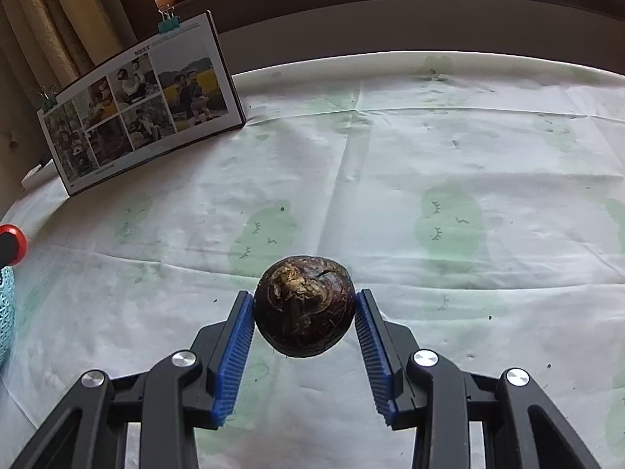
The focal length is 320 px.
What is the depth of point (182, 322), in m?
0.180
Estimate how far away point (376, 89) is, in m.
0.316
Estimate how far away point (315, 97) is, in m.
0.338
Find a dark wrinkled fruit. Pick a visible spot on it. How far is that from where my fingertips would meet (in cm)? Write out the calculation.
Where the fingertips would meet: pixel (307, 305), depth: about 12.9 cm
Dark wrinkled fruit: pixel (306, 297), depth: about 10.9 cm
Ahead = object depth - fingertip depth = 10.9 - 12.9 = -2.0 cm
Right of the fingertips: about -0.1 cm
Down from the fingertips: about -0.8 cm
Distance = sqrt(ahead^2 + right^2 + down^2) = sqrt((-2.0)^2 + (-0.1)^2 + (-0.8)^2) = 2.2 cm
